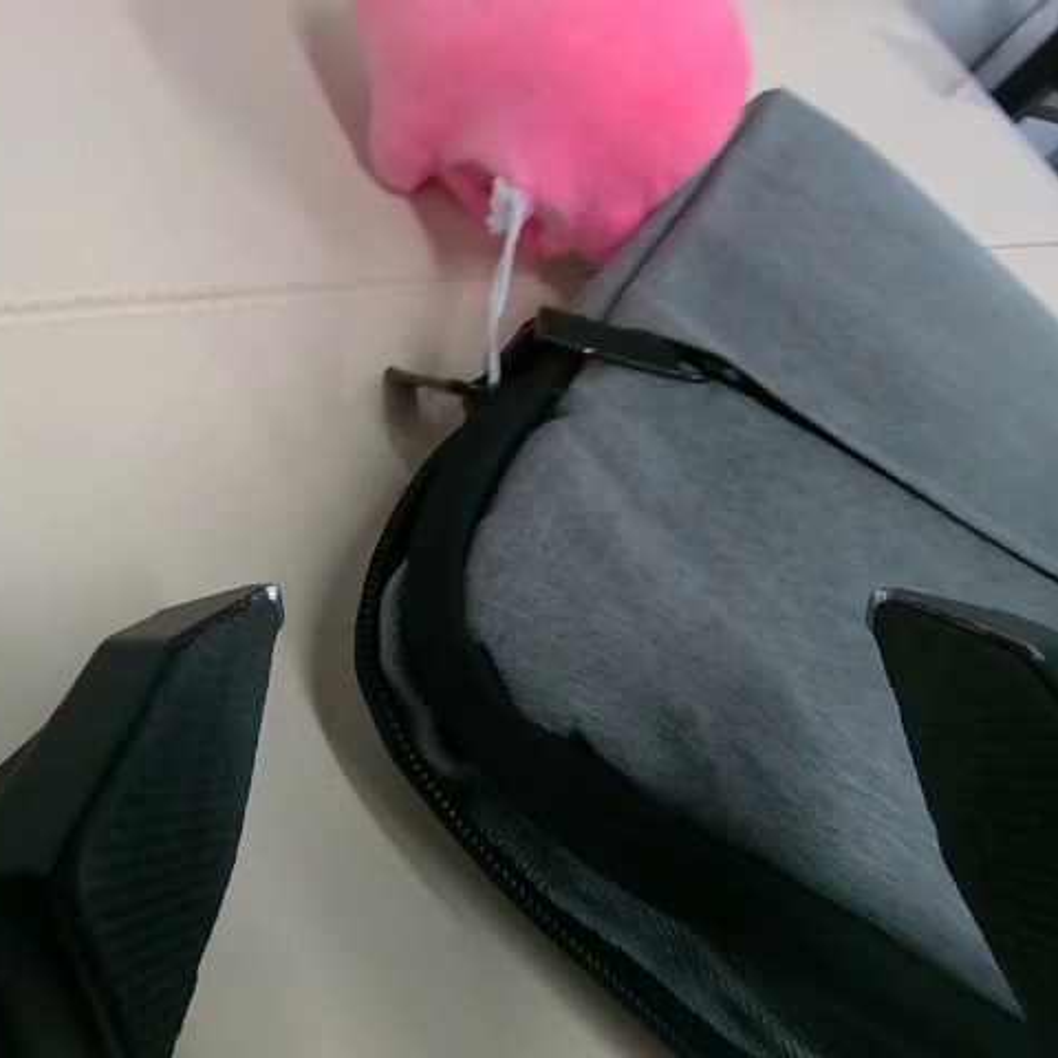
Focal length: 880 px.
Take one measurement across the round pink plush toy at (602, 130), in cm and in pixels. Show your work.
True span: about 8.3 cm
Endpoints: (371, 130), (732, 130)
Apparent span = 732 - 371 = 361 px
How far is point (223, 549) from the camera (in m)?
0.136
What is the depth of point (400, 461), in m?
0.164
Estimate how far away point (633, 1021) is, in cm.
12.3
